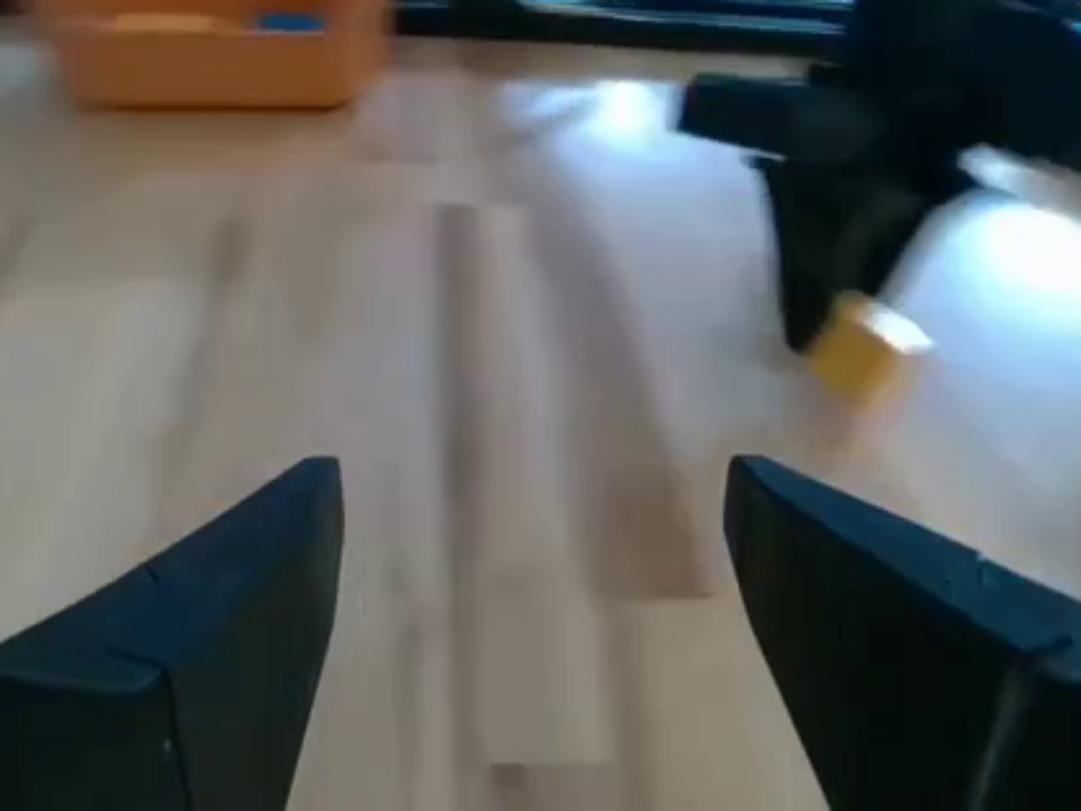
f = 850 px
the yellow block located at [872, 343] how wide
3.4 centimeters
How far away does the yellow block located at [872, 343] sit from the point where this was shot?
32.7 centimeters
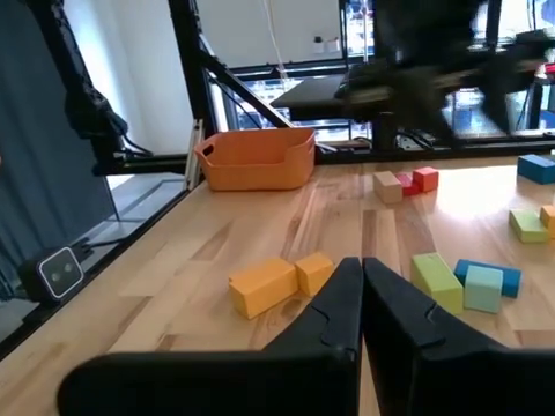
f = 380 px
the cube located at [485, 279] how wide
2.9 centimeters
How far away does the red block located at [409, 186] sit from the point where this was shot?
58.1 centimeters
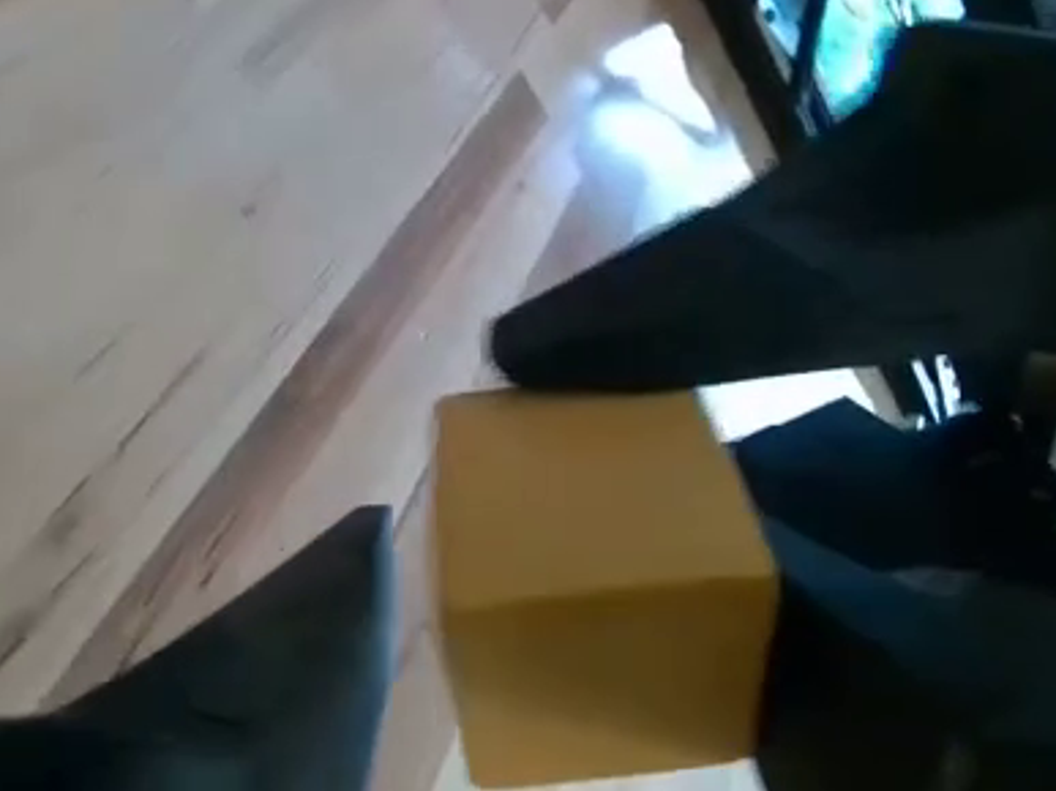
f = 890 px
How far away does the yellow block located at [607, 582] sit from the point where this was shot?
8.0 centimeters
